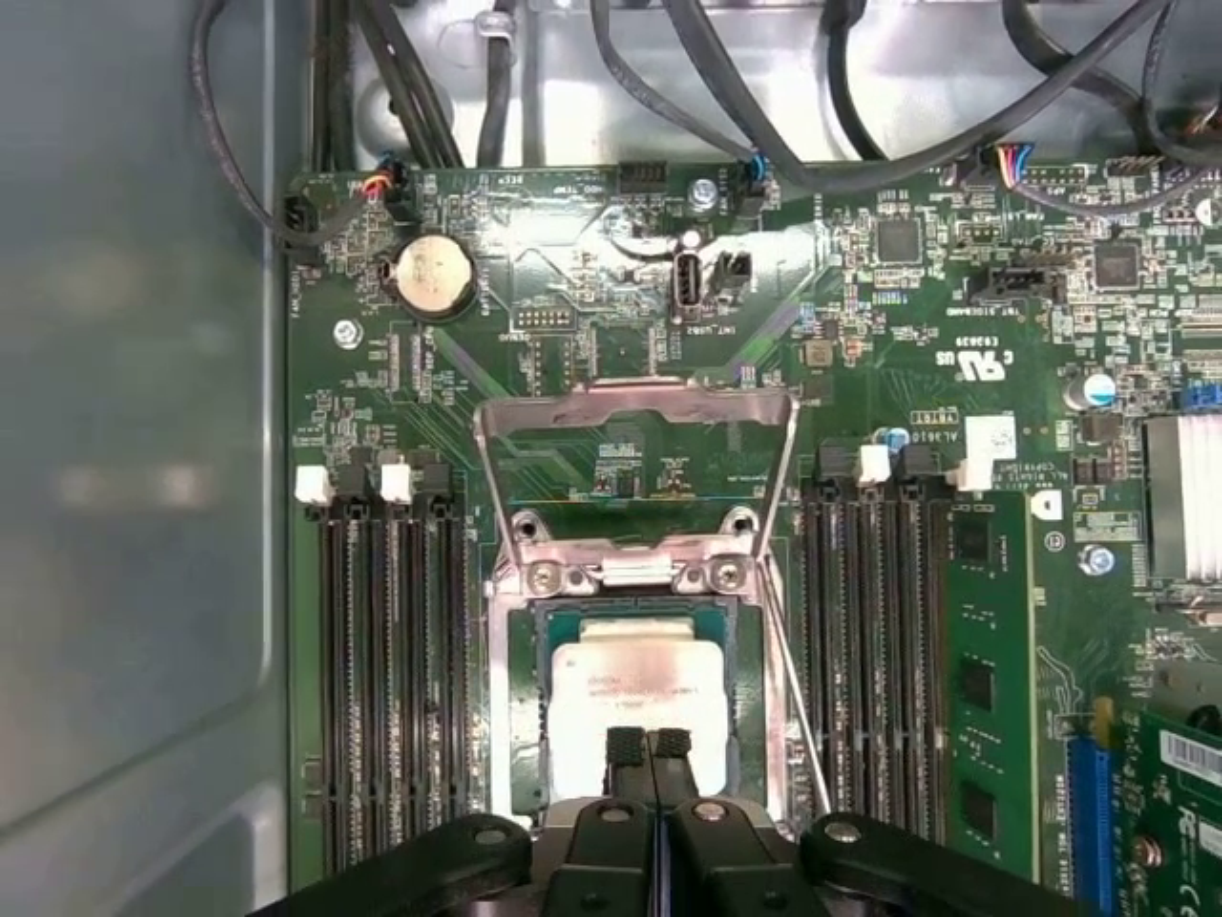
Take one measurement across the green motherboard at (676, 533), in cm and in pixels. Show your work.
Actual size ≈ 22.6 cm
Edges: (291, 524), (1173, 545)
Size in pixels = √((1173 - 291)² + (545 - 524)²) = 882 px
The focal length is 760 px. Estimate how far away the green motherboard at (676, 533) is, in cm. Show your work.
Distance from the camera = focal length × actual size / size in pixels = 760 × 22.6 / 882 = 19.5 cm
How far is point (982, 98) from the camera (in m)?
0.215
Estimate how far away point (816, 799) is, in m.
0.192
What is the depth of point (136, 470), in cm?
13.8
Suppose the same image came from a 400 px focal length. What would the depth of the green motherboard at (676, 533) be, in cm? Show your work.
Distance from the camera = focal length × actual size / size in pixels = 400 × 22.6 / 882 = 10.2 cm
